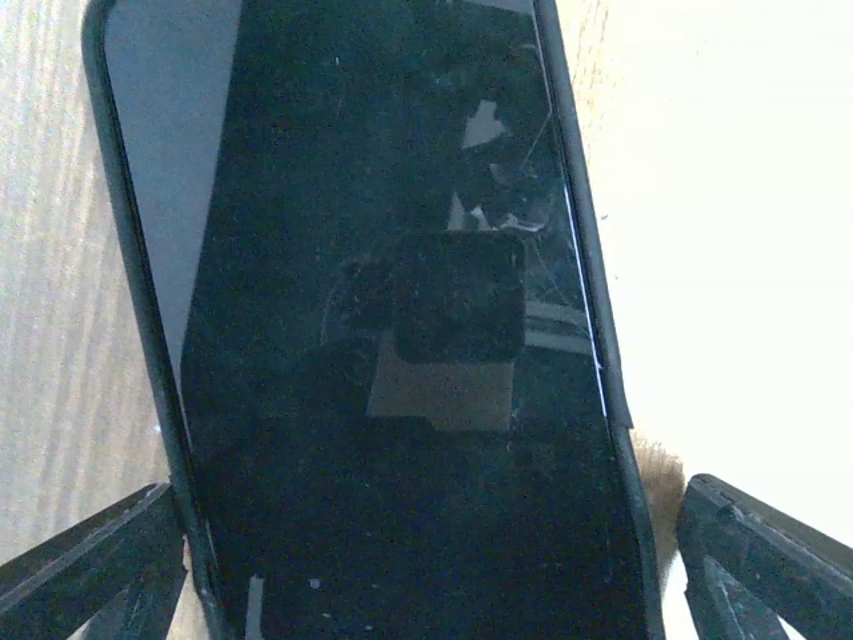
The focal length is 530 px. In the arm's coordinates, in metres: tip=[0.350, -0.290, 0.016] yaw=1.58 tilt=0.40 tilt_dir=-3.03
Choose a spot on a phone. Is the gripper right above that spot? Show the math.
Phone: at (351, 187)
Where the gripper would land: (428, 512)
Error right in the image: about -0.012 m
Error up in the image: about 0.059 m
Image right, in the arm's axes = (cos(yaw), sin(yaw)) = (cos(1.58), sin(1.58)) = (-0.009, 1.000)
Image up, in the arm's axes = (-sin(yaw), cos(yaw)) = (-1.000, -0.009)
Move = error right * image right + error up * image up = -0.012 * (-0.009, 1.000) + 0.059 * (-1.000, -0.009) = (-0.059, -0.013) m
Target = tip + move = (0.350, -0.290) + (-0.059, -0.013) = (0.291, -0.303) m
Distance to move = sqrt((-0.059)^2 + (-0.013)^2) = 0.060 m
Lined up (within 0.02 m)? 0.060 >= 0.02, so no
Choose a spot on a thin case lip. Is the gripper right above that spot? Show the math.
Thin case lip: at (205, 576)
Where the gripper would land: (428, 512)
Error right in the image: about -0.042 m
Error up in the image: about -0.012 m
Image right, in the arm's axes = (cos(yaw), sin(yaw)) = (cos(1.58), sin(1.58)) = (-0.009, 1.000)
Image up, in the arm's axes = (-sin(yaw), cos(yaw)) = (-1.000, -0.009)
Move = error right * image right + error up * image up = -0.042 * (-0.009, 1.000) + (-0.012) * (-1.000, -0.009) = (0.012, -0.042) m
Target = tip + move = (0.350, -0.290) + (0.012, -0.042) = (0.362, -0.332) m
Distance to move = sqrt(0.012^2 + (-0.042)^2) = 0.044 m
Lined up (within 0.02 m)? 0.044 >= 0.02, so no
